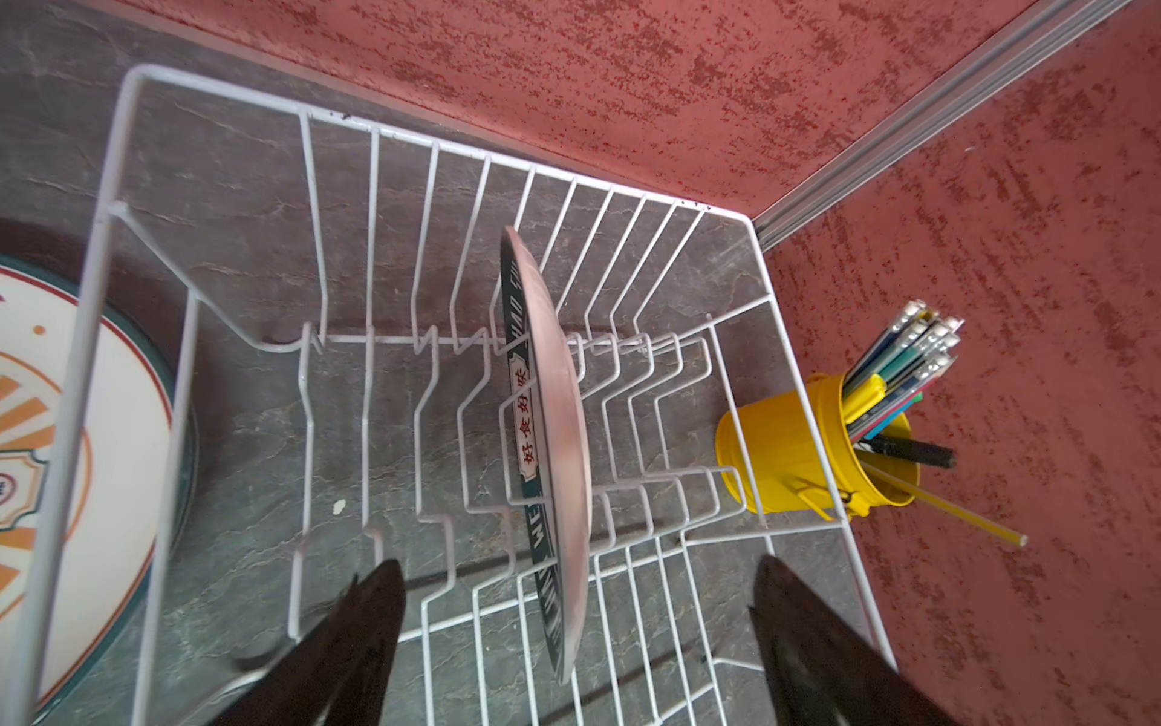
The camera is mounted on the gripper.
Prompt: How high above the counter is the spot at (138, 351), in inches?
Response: Roughly 1.0 inches.

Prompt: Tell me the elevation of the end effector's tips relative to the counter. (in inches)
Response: Roughly 6.7 inches.

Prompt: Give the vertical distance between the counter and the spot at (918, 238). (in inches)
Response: Roughly 4.9 inches.

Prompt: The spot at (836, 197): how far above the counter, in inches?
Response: Roughly 2.8 inches.

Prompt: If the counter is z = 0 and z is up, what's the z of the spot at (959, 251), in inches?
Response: Roughly 5.9 inches.

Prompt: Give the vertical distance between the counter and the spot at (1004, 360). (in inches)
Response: Roughly 5.7 inches.

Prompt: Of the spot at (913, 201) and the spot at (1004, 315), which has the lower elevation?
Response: The spot at (913, 201).

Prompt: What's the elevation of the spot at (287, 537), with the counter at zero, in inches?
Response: Roughly 0.0 inches.

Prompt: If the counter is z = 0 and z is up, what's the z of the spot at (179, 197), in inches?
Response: Roughly 0.0 inches.

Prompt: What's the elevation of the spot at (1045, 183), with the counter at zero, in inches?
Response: Roughly 8.6 inches.

